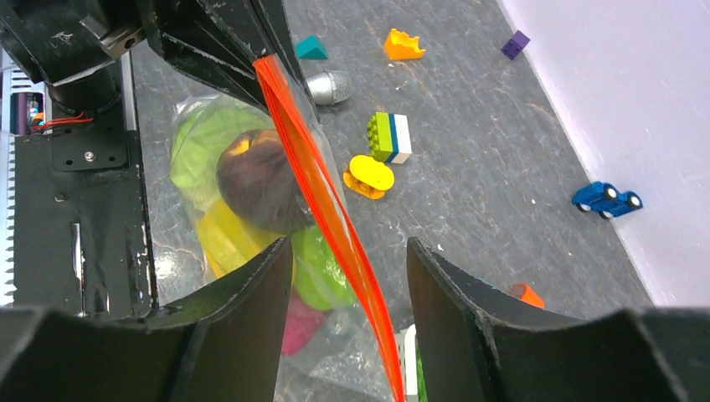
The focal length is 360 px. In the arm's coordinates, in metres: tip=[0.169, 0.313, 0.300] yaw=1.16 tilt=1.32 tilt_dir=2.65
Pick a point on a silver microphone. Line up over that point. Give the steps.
Silver microphone: pixel (331, 83)
Where the gripper would land: (273, 319)
Offset right in the picture ≈ 0.047 m
Offset up in the picture ≈ 0.304 m
Picture right, in the arm's axes = (cos(yaw), sin(yaw)) = (cos(1.16), sin(1.16)) = (0.399, 0.917)
Picture up, in the arm's axes = (-sin(yaw), cos(yaw)) = (-0.917, 0.399)
Move = offset right * picture right + offset up * picture up = 0.047 * (0.399, 0.917) + 0.304 * (-0.917, 0.399) = (-0.260, 0.164) m
Goal = tip + move = (0.169, 0.313) + (-0.260, 0.164) = (-0.091, 0.477) m
Length of the move = sqrt((-0.260)^2 + 0.164^2) = 0.307 m
Lined up to begin with (within 0.02 m)? 0.307 >= 0.02, so no
